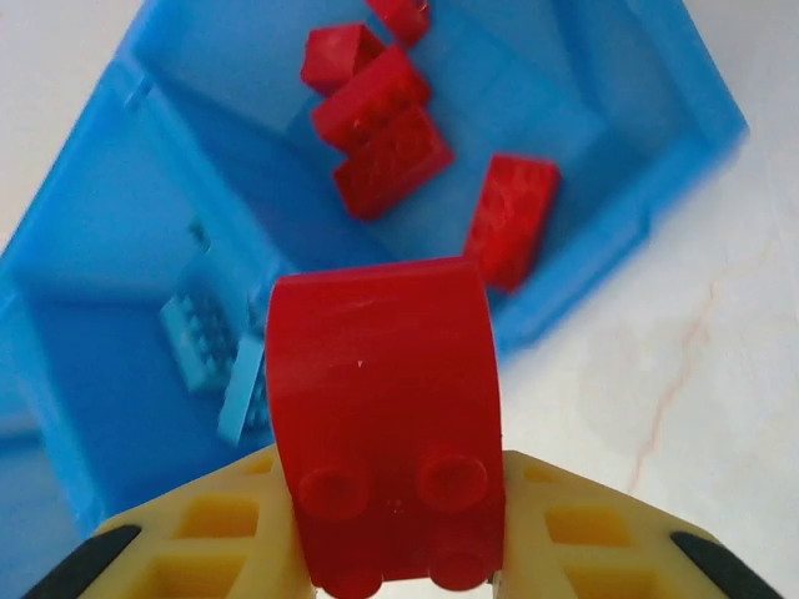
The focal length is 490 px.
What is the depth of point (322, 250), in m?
0.219
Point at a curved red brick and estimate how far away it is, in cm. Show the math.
Location: (381, 413)
Edges: (277, 443), (499, 418)
Span in pixels = √((499 − 277)² + (443 − 418)²) = 223 px
Actual span ≈ 3.0 cm
Depth = focal length × actual span ÷ span in pixels = 490 × 3.0 ÷ 223 = 6.6 cm
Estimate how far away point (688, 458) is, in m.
0.210
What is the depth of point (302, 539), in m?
0.069
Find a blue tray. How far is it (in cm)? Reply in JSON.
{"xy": [656, 164], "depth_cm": 17.6}
